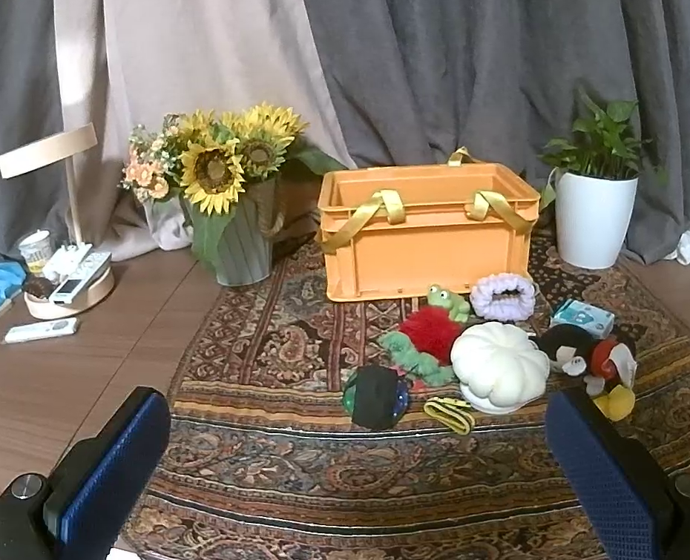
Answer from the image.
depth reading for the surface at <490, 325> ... 17.7 inches
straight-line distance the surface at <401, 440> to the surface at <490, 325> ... 5.8 inches
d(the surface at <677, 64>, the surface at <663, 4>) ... 3.9 inches
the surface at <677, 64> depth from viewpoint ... 19.8 inches
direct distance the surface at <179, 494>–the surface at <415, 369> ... 10.3 inches
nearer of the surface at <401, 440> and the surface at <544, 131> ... The surface at <401, 440>
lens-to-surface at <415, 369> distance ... 18.0 inches
